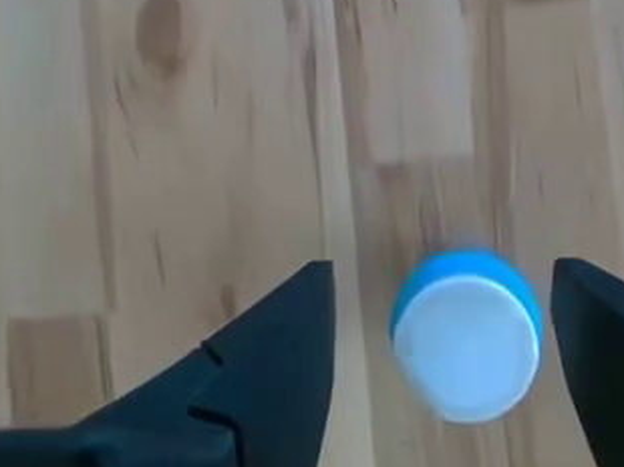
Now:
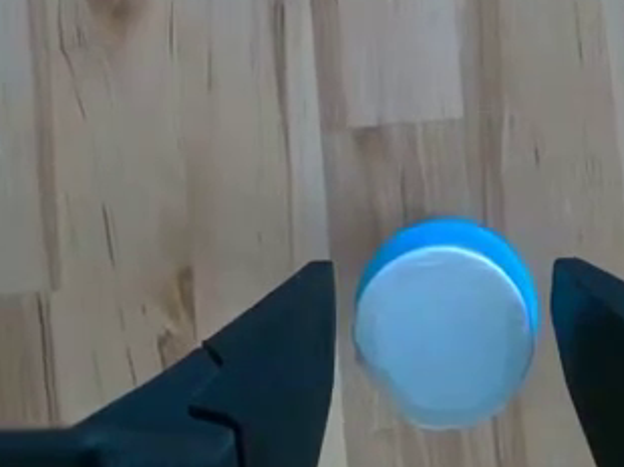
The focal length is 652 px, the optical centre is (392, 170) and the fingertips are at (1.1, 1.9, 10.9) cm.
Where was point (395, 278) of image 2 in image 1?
[422, 303]
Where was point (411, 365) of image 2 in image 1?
[437, 372]
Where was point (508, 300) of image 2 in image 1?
[518, 320]
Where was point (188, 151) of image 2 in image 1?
[229, 187]
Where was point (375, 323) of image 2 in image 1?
[417, 339]
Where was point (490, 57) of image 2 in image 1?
[497, 100]
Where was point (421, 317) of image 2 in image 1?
[453, 333]
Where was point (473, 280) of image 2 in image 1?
[488, 304]
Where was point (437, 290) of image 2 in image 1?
[465, 312]
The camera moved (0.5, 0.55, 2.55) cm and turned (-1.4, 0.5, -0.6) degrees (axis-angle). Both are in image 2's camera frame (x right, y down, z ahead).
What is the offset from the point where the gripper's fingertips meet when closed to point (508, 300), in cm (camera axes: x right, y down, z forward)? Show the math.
Same point in image 1: (518, 320)
Lens distortion: small
With the camera's turn undone = (518, 320) rotated by (1.4, -0.5, 0.6) degrees = (510, 304)
Parallax in y = 304 − 300 = 4 px, too small to triangulate
Depth by eye ≈ 9.3 cm
Right of the camera = (x − centre x) × depth / focal length = (508 − 392) × 9.3 / 652 = 1.7 cm
Down from the camera = (y − centre y) × depth / focal length = (300 − 170) × 9.3 / 652 = 1.9 cm
From the fingertips = (right, down, depth) − fingertips = (1.7, 1.9, 9.3) − (1.1, 1.9, 10.9) = (0.6, 0.0, -1.6) cm
Is that point where the fingertips would close? yes
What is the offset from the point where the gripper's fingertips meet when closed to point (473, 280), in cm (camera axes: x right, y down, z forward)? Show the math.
Same point in image 1: (488, 304)
Lens distortion: small
With the camera's turn undone = (488, 304) rotated by (1.4, -0.5, 0.6) degrees = (480, 288)
Parallax in y = 288 − 280 = 8 px, too small to triangulate
Depth by eye ≈ 9.4 cm
Right of the camera = (x − centre x) × depth / focal length = (473 − 392) × 9.4 / 652 = 1.2 cm
Down from the camera = (y − centre y) × depth / focal length = (280 − 170) × 9.4 / 652 = 1.6 cm
From the fingertips = (right, down, depth) − fingertips = (1.2, 1.6, 9.4) − (1.1, 1.9, 10.9) = (0.1, -0.3, -1.5) cm
Is that point where the fingertips would close? yes
